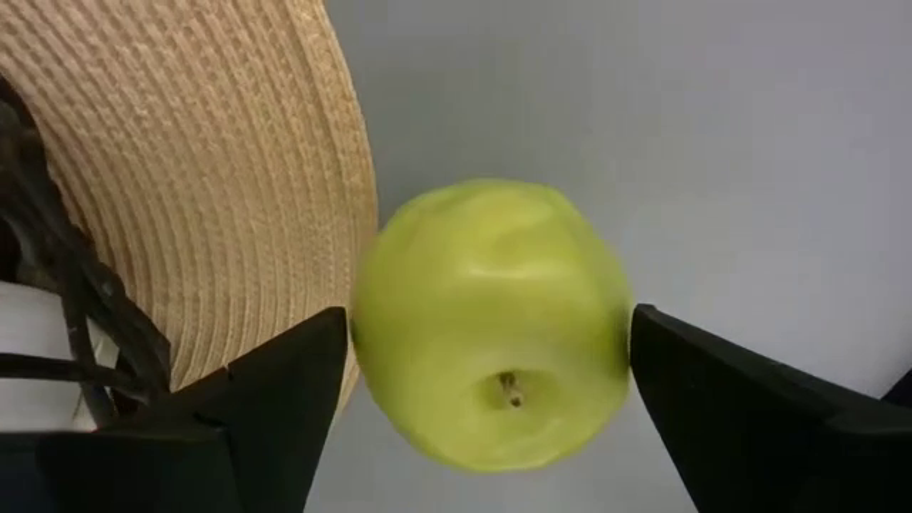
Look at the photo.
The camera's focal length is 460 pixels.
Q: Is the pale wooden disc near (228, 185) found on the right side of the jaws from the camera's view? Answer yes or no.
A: No
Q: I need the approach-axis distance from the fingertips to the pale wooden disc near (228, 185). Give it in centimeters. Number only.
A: 4.0
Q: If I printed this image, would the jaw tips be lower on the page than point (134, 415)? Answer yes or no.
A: No
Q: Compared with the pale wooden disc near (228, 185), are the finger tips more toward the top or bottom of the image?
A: Bottom
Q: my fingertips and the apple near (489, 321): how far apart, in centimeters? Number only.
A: 1.3
